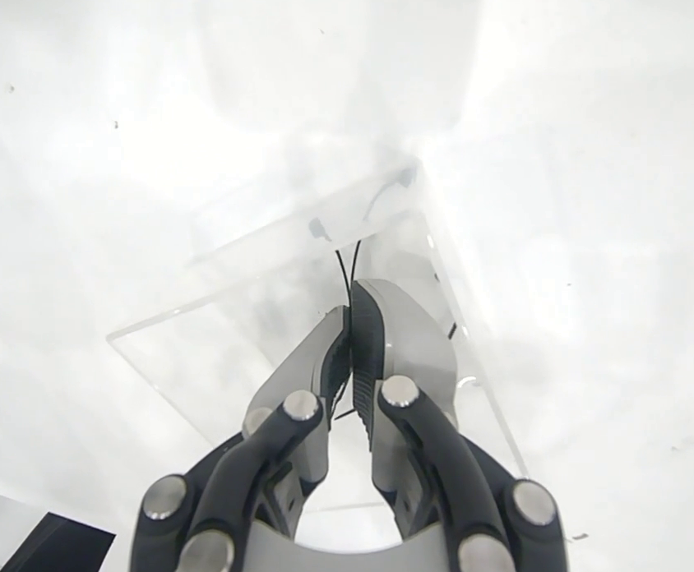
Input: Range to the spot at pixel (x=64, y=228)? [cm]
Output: Roughly 13.9 centimetres.
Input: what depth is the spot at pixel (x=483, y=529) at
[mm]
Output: About 60 millimetres.
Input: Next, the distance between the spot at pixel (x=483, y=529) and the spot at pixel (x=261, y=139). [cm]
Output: I'd say 10.9 centimetres.
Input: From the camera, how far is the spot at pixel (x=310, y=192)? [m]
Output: Looks like 0.115 metres.
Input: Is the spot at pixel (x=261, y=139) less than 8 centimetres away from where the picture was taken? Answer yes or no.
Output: No.
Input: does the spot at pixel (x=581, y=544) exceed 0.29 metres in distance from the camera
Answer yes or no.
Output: No.
